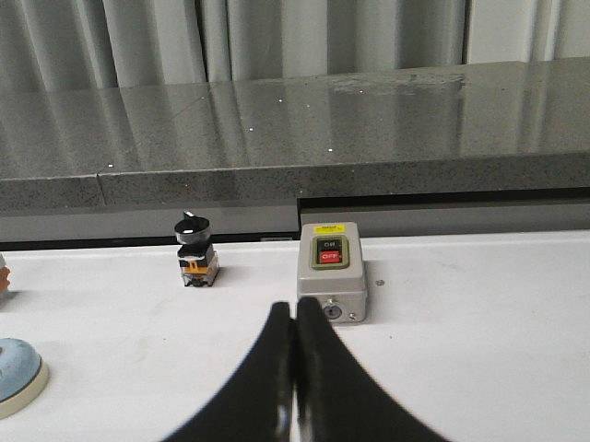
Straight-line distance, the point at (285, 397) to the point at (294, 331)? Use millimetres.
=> The distance from the point at (285, 397) to the point at (294, 331) is 22 mm.
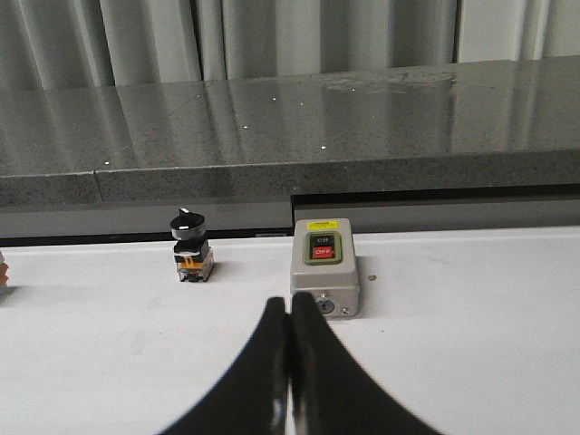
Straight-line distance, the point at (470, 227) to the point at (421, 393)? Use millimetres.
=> The distance from the point at (470, 227) to the point at (421, 393) is 256 mm.
